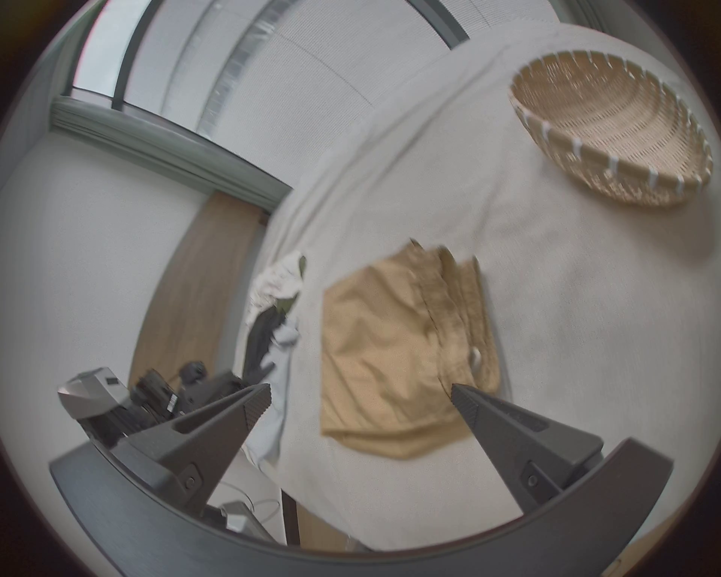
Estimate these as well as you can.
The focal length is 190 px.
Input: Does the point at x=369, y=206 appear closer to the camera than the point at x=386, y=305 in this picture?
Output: no
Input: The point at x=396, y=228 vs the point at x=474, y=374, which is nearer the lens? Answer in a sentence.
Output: In this photo, of the point at x=396, y=228 and the point at x=474, y=374, the one closer to the camera is the point at x=474, y=374.
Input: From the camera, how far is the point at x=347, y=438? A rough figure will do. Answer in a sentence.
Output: From the viewpoint of this photo, the point at x=347, y=438 is 224 millimetres away.
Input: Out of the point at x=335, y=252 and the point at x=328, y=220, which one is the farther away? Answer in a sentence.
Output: Measured from the camera, the farther of the point at x=335, y=252 and the point at x=328, y=220 is the point at x=328, y=220.
